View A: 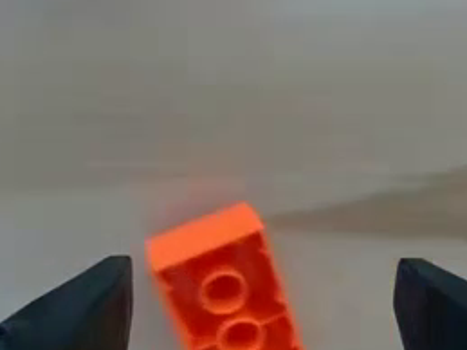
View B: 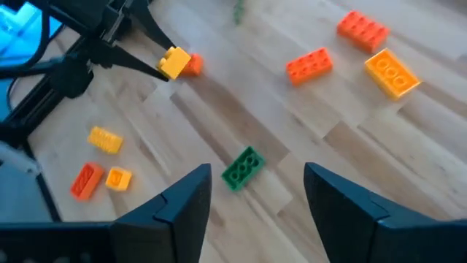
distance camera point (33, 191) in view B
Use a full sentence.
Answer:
Point (33, 191) in view B has a depth from the camera of 49.5 cm.
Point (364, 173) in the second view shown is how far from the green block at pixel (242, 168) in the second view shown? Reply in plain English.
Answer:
Straight-line distance, the green block at pixel (242, 168) in the second view shown to point (364, 173) in the second view shown: 16.7 cm.
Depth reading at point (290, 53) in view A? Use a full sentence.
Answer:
The depth of point (290, 53) in view A is 16.7 cm.
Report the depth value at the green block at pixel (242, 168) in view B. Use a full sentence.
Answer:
The green block at pixel (242, 168) in view B is at a depth of 35.1 cm.
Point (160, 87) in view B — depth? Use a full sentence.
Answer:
The camera is separated from point (160, 87) in view B by 45.3 cm.
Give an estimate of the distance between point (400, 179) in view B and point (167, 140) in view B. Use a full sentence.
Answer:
The distance of point (400, 179) in view B from point (167, 140) in view B is about 35.5 cm.
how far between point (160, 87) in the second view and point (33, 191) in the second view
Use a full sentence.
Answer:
The distance separating point (160, 87) in the second view and point (33, 191) in the second view is roughly 35.8 cm.
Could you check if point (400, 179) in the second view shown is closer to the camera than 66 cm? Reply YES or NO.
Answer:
YES
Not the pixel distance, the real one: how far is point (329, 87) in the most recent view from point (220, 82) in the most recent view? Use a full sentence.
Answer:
Point (329, 87) in the most recent view and point (220, 82) in the most recent view sit about 17.8 cm from each other.
